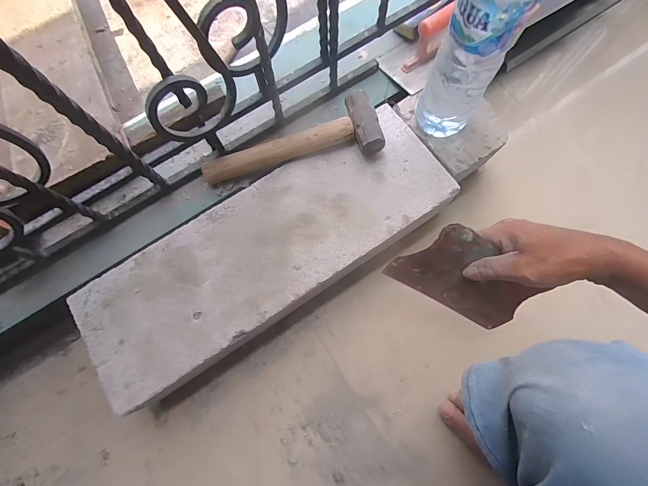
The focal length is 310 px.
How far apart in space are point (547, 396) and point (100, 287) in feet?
1.786

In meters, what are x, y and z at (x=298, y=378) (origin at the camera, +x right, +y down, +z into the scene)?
(-0.043, 0.224, 0.508)

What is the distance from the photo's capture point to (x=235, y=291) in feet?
1.478

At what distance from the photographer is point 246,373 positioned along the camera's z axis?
51.0 cm

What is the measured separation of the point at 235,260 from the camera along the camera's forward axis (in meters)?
0.462

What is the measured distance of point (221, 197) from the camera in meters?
0.503

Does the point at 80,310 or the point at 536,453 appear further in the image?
the point at 80,310

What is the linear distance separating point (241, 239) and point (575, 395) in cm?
40.8

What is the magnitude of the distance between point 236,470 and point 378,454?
0.222 meters

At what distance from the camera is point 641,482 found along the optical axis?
0.163 meters

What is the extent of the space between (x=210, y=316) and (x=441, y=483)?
0.420 meters

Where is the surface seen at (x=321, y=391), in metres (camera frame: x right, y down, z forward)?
(-0.004, 0.244, 0.504)

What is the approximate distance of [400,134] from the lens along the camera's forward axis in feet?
1.656

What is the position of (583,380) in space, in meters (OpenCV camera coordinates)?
(0.167, 0.089, 0.198)

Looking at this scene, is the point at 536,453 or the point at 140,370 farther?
the point at 140,370

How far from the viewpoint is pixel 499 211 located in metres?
0.586

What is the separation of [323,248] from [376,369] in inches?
8.89

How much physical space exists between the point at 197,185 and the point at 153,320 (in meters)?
0.222

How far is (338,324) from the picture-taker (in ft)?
1.732

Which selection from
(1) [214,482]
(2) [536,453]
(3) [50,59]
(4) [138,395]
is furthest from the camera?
(3) [50,59]

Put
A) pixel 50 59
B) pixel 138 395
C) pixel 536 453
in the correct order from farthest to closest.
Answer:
pixel 50 59 > pixel 138 395 > pixel 536 453

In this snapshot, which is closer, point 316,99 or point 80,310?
point 80,310

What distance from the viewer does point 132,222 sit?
498mm
